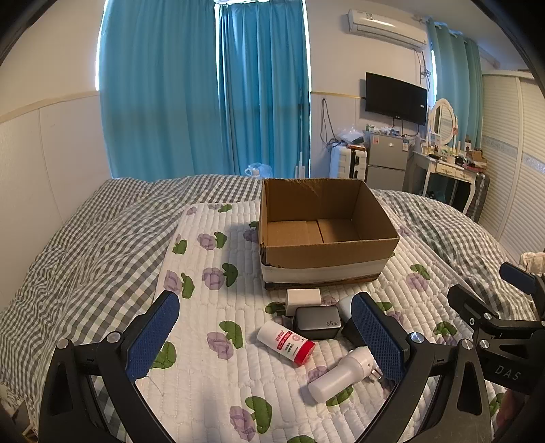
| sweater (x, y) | Sweater not visible |
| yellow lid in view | No |
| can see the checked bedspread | Yes |
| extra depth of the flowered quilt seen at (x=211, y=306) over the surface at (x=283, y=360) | 5.5 cm |
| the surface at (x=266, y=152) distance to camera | 218.3 cm |
